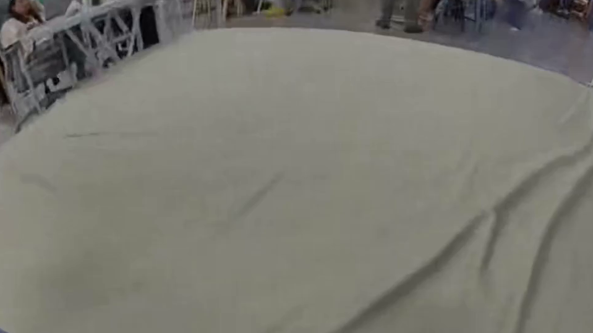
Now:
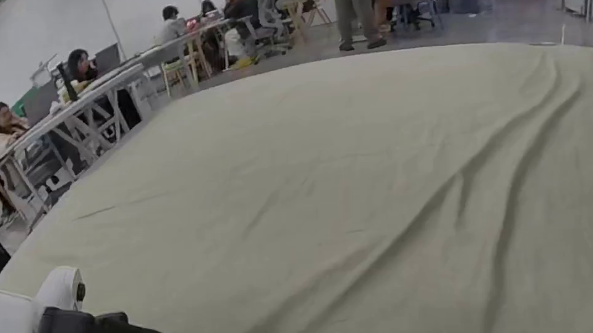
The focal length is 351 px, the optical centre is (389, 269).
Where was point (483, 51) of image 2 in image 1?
[528, 74]
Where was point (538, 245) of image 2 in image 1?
[559, 315]
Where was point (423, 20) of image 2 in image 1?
[466, 19]
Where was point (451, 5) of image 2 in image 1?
[497, 14]
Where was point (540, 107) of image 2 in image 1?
[579, 155]
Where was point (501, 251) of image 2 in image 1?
[522, 312]
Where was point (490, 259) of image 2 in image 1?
[509, 319]
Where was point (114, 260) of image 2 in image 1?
[91, 197]
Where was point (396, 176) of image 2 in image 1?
[423, 190]
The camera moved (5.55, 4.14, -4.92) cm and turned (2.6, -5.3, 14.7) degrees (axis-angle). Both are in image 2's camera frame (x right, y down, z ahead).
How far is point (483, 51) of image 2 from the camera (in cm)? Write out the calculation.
Match in image 1: (528, 74)
Lens distortion: too large to triangulate
Depth ≈ 104.6 cm
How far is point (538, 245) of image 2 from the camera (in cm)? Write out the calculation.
Match in image 1: (559, 315)
Lens distortion: too large to triangulate
Depth ≈ 39.2 cm
